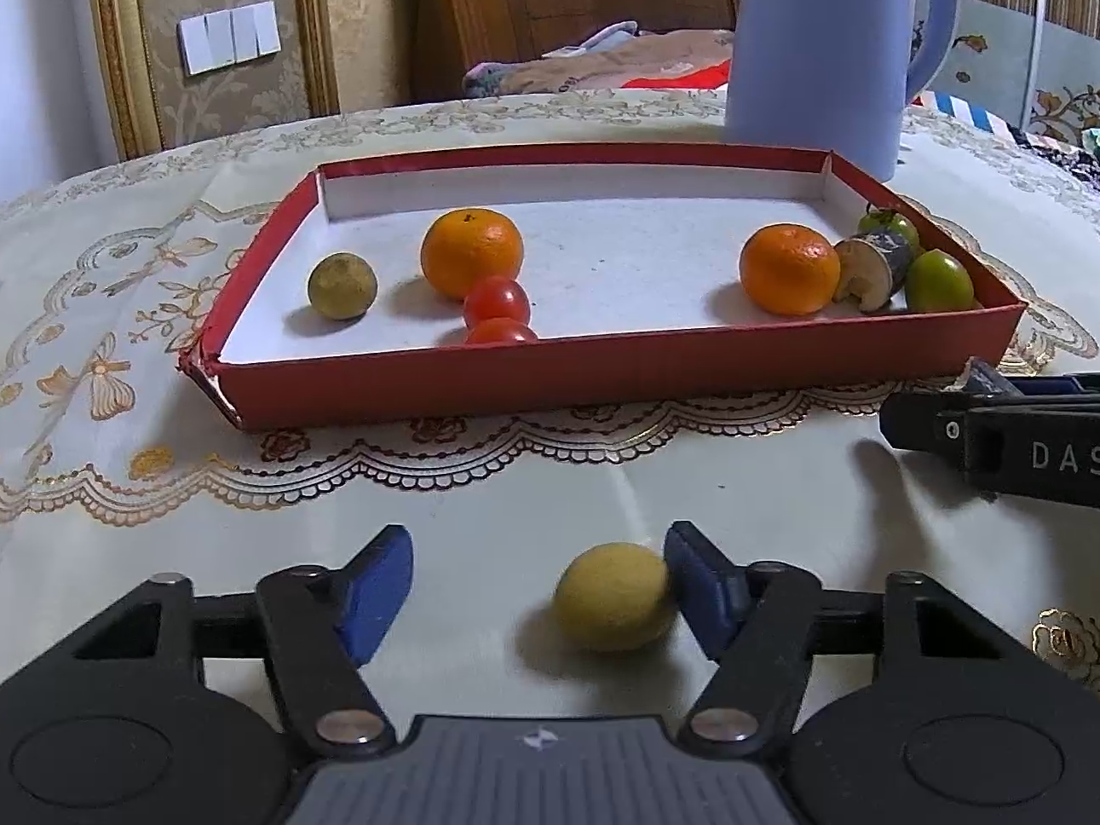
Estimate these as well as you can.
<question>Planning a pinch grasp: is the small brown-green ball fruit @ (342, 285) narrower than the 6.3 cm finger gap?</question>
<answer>Yes</answer>
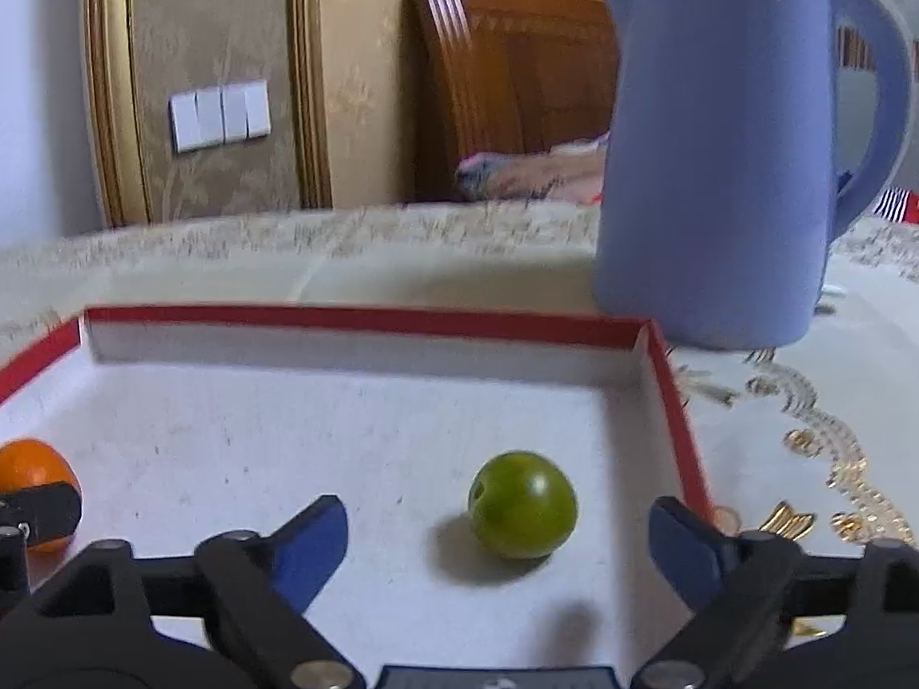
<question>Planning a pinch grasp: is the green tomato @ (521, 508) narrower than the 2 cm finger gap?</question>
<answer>No</answer>
